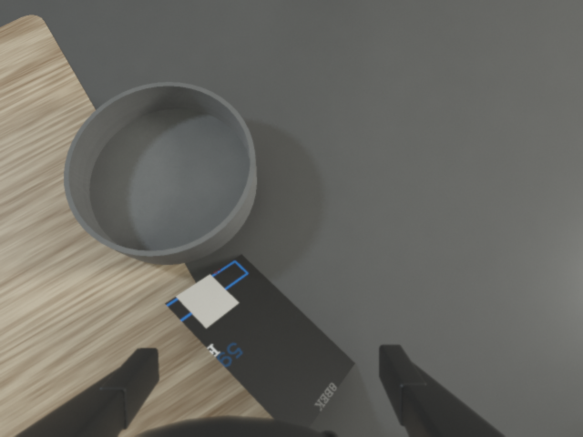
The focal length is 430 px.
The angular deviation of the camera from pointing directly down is 18 deg.
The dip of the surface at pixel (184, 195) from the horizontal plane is 0 deg.
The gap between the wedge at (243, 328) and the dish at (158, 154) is 1.1cm.
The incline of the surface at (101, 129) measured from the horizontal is 87 deg.
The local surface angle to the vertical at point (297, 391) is 52 deg.
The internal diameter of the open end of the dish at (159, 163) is 10.0cm.
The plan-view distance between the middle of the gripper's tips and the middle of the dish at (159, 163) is 12.2cm.
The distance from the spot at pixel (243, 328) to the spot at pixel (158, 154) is 12.0cm.
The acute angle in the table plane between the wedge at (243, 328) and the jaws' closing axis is 44 deg.
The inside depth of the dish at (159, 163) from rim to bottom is 2.2cm.
